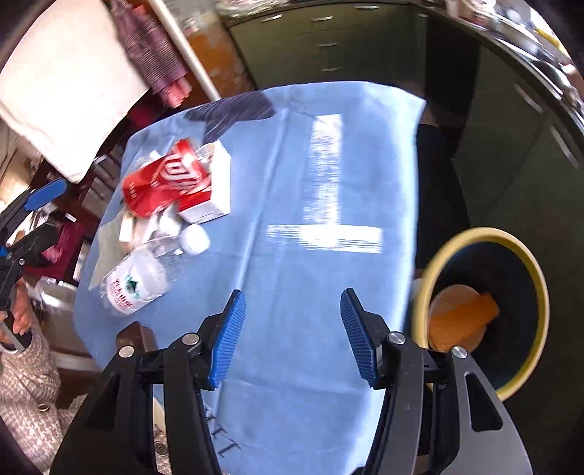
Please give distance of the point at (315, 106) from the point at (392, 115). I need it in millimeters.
118 millimeters

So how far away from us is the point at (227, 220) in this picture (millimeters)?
269 millimeters

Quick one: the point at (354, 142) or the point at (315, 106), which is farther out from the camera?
the point at (315, 106)

